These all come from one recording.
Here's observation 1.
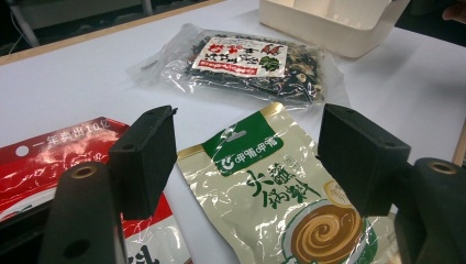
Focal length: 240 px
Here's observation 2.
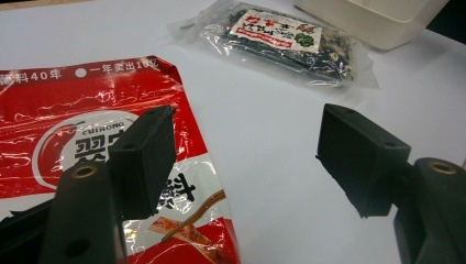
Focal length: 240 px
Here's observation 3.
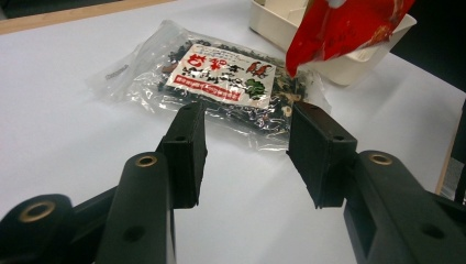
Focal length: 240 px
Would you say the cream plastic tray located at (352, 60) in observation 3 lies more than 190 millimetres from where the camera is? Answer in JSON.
{"answer": true}
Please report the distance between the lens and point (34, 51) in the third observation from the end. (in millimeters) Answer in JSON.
{"answer_mm": 377}
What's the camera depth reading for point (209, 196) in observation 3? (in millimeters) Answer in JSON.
{"answer_mm": 216}
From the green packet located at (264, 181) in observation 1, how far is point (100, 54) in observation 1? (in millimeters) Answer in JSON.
{"answer_mm": 323}
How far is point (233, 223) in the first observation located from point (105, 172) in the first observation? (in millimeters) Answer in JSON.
{"answer_mm": 136}
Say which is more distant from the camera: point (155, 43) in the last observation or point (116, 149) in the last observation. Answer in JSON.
{"answer": "point (155, 43) in the last observation"}
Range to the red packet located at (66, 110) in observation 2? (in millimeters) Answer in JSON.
{"answer_mm": 183}
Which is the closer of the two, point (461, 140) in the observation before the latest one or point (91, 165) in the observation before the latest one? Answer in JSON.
{"answer": "point (91, 165) in the observation before the latest one"}
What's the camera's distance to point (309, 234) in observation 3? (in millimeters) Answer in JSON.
{"answer_mm": 210}
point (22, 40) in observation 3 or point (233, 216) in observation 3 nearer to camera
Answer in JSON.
{"answer": "point (233, 216) in observation 3"}
